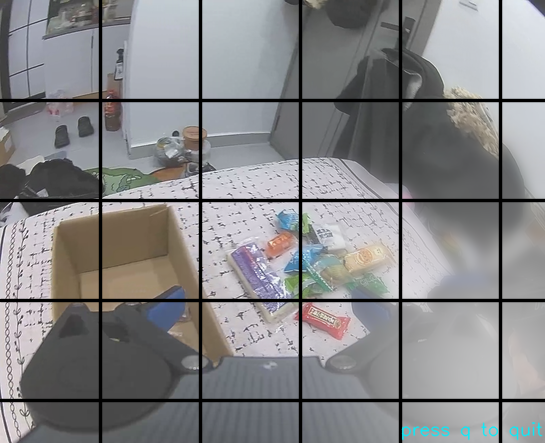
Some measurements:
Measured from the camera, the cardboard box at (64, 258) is 9 inches away.
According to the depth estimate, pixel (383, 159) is 21 inches from the camera.
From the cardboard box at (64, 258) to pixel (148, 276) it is 5 inches.
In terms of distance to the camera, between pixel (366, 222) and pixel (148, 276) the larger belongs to pixel (366, 222).
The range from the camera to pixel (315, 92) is 48 inches.
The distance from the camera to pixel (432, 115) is 19 inches.
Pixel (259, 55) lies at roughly 47 inches from the camera.
